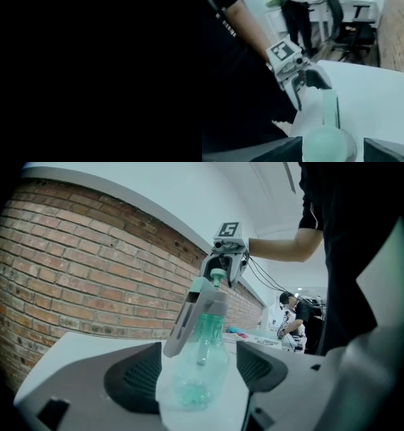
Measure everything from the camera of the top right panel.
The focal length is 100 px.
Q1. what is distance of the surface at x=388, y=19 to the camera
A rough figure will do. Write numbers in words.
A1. ninety-five centimetres

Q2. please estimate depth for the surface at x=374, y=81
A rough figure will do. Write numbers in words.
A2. forty centimetres

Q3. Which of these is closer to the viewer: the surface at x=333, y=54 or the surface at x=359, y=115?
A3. the surface at x=359, y=115

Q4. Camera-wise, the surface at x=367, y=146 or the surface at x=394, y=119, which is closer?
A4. the surface at x=367, y=146

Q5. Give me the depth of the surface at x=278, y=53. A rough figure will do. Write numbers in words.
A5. twenty-seven centimetres

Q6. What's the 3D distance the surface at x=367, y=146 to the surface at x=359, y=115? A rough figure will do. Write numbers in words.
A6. thirty-four centimetres

